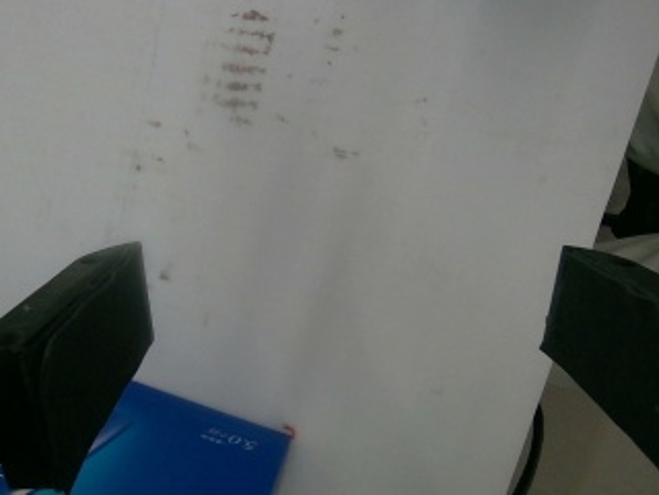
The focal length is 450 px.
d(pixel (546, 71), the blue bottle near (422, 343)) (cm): Not in view
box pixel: (194, 450)
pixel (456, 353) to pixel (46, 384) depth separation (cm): 22.8
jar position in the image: Not in frame
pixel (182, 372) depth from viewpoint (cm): 30.4
